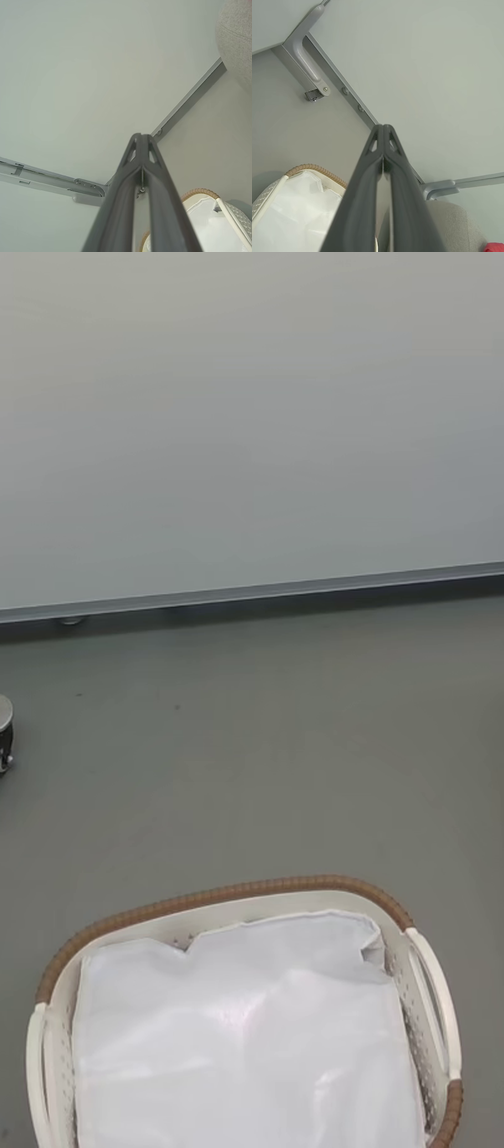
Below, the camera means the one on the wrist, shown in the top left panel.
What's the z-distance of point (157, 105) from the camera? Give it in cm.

Maybe 70 cm.

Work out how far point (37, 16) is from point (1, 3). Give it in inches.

Close to 3 in.

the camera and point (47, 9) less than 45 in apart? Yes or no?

Yes

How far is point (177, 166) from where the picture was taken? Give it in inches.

I'd estimate 27 in.

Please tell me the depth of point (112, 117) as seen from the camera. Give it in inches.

I'd say 28 in.

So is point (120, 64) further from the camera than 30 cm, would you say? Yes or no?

Yes

